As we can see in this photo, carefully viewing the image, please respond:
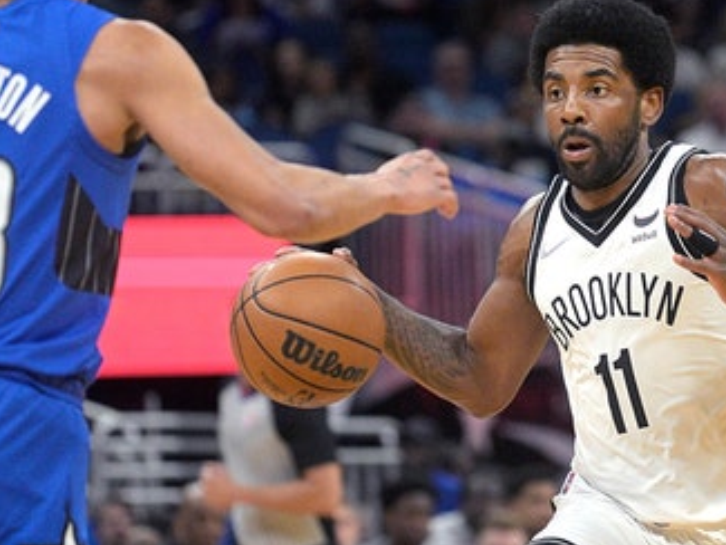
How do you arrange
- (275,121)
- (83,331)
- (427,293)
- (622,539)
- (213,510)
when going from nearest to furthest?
(83,331) → (622,539) → (213,510) → (427,293) → (275,121)

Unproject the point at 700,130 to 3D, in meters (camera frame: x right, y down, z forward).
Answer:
(2.43, -1.02, 15.92)

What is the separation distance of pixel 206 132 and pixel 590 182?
5.23 feet

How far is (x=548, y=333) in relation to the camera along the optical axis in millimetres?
6154

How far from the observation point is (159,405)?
1375 centimetres

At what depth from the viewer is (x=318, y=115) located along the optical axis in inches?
621

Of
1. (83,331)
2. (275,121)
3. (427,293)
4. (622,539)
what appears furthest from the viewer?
(275,121)

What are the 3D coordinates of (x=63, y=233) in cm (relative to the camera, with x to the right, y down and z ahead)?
(-61, -8, 450)

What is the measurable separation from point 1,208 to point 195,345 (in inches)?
344

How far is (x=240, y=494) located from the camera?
9348mm

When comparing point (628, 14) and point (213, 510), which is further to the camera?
point (213, 510)

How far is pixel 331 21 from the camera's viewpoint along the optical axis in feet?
57.0

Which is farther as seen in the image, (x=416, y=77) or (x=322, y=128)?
(x=416, y=77)

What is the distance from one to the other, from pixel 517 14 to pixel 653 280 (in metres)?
12.0

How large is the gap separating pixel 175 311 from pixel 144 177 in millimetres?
831

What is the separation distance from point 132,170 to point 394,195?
56cm

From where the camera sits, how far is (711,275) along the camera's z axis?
5.14 m

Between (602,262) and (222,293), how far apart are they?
7.36 meters

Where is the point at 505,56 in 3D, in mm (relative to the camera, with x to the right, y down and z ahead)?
(1108, -1670, 17139)

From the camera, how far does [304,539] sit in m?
9.61

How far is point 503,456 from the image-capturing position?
13.5 meters

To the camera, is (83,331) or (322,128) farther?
(322,128)

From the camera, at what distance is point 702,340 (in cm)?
565
